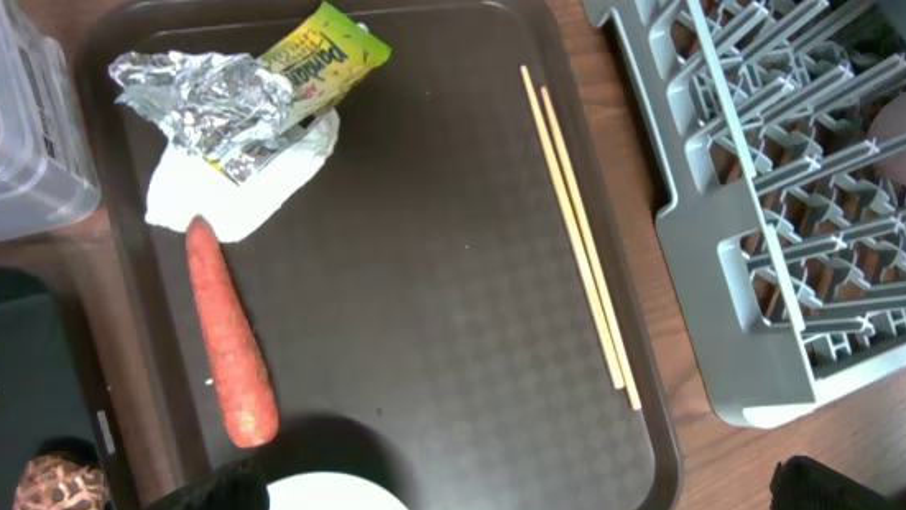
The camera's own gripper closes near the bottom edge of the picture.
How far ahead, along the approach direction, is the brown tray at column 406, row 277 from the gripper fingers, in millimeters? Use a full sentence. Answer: The remaining forward travel before the fingers are even with the brown tray at column 406, row 277 is 248 mm.
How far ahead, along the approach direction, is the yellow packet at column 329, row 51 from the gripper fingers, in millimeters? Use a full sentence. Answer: The remaining forward travel before the fingers are even with the yellow packet at column 329, row 51 is 292 mm.
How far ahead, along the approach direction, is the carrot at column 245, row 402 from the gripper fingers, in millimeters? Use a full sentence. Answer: The remaining forward travel before the fingers are even with the carrot at column 245, row 402 is 165 mm.
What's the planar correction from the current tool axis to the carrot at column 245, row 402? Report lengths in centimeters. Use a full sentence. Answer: The in-plane displacement from the gripper axis to the carrot at column 245, row 402 amounts to 15.1 cm to the left and 10.8 cm down.
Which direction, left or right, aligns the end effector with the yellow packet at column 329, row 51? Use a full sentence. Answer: To line up with the yellow packet at column 329, row 51, the gripper must shift left.
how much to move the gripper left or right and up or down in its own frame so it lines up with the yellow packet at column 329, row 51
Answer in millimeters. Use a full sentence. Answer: The in-plane displacement from the gripper axis to the yellow packet at column 329, row 51 amounts to 120 mm to the left and 63 mm up.
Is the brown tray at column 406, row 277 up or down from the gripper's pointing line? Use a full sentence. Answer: In the tool frame, the vertical direction toward the brown tray at column 406, row 277 is down.
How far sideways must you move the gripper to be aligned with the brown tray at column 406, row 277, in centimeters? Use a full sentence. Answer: Centering the tool tip on the brown tray at column 406, row 277 calls for a sideways translation of 7.5 cm to the left.
